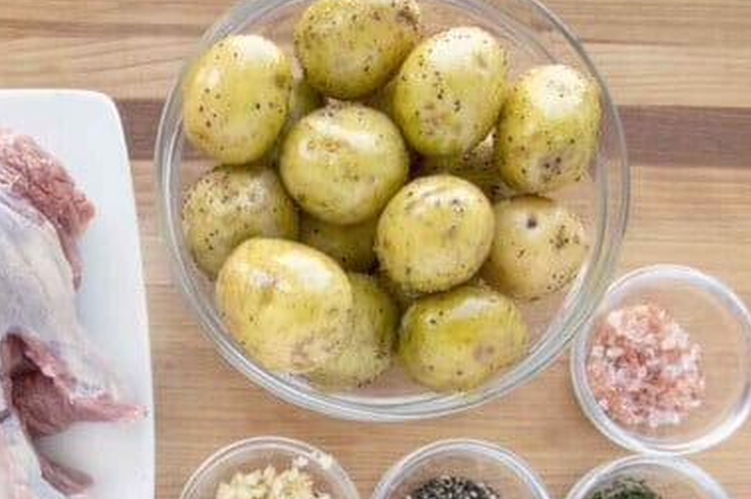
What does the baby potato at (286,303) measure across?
approximately 57 mm
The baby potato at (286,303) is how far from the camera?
approximately 615 mm
